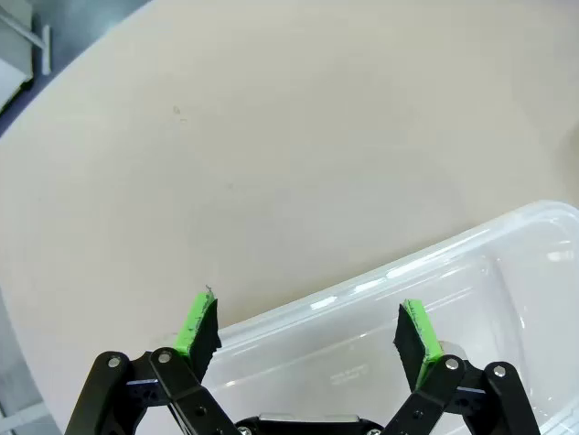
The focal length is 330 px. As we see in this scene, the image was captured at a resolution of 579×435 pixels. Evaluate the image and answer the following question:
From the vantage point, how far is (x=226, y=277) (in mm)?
255

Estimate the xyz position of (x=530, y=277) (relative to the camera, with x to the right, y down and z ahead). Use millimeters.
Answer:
(195, 48, 217)

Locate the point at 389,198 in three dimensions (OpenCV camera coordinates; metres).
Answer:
(0.075, -0.015, 0.243)

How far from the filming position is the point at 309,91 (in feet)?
0.866

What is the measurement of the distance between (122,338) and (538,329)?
1.195 feet

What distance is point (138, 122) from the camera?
28.6cm

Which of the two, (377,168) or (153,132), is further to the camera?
(153,132)

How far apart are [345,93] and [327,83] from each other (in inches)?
0.71

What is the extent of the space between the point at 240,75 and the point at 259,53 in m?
0.028

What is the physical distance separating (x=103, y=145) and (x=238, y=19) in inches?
7.16

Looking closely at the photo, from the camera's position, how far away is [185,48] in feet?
0.952

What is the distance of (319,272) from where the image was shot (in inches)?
9.61

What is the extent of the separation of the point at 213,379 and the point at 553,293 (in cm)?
29.5

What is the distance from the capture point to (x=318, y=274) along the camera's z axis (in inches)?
9.62

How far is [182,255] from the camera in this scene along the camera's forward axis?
26.3 centimetres

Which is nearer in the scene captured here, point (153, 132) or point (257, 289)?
point (257, 289)

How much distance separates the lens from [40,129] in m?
0.312

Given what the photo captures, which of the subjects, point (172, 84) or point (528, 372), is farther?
point (172, 84)

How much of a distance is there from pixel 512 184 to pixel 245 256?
226mm

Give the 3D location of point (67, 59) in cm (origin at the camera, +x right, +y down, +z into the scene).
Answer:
(-110.0, -78.9, 124.9)

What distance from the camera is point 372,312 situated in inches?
9.23
